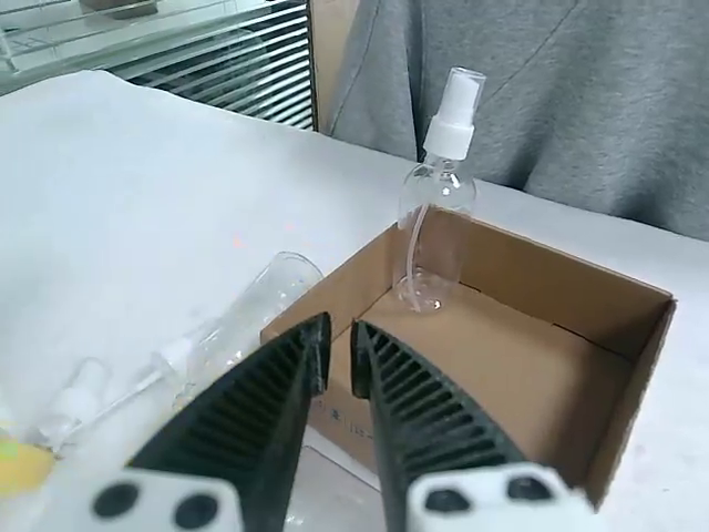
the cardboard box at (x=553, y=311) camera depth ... 33.3 cm
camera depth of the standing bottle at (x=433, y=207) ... 29.2 cm
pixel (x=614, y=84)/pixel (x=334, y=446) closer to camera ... Pixel (x=334, y=446)
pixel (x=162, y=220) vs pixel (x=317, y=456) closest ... Pixel (x=317, y=456)
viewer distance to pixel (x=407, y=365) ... 11.5 cm
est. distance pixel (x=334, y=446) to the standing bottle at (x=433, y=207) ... 14.4 cm
